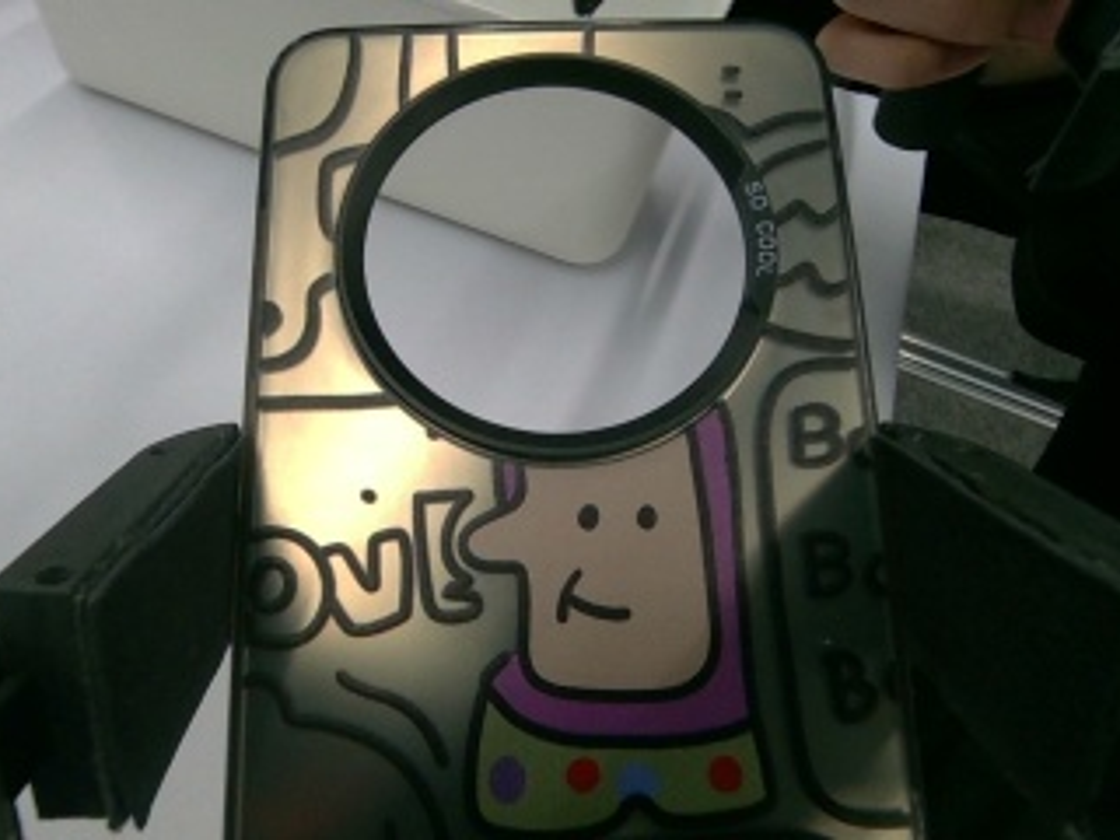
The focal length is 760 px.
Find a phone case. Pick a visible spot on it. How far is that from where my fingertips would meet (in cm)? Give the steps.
Where the fingertips would meet: at (537, 470), depth ≈ 11.4 cm
Phone case: at (568, 649), depth ≈ 8.1 cm
Forward = object depth - fingertip depth = 8.1 - 11.4 = -3.3 cm
Right of the fingertips ≈ 0.1 cm
Down from the fingertips ≈ 1.7 cm
Straight-line distance = √(forward² + right² + down²) = √((-3.3)² + 0.1² + 1.7²) = 3.7 cm
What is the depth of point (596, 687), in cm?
8.0
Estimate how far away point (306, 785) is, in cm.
7.9
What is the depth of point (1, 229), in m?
0.29
